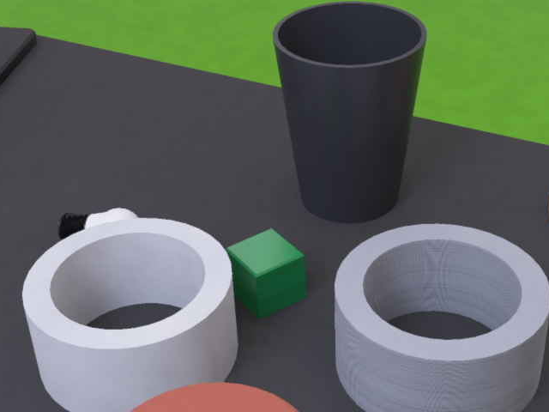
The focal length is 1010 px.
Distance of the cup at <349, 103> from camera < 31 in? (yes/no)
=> yes
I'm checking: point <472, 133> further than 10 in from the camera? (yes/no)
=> yes
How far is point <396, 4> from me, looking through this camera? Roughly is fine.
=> approximately 114 in
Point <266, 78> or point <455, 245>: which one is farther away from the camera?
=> point <266, 78>
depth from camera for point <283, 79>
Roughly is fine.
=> approximately 23 in
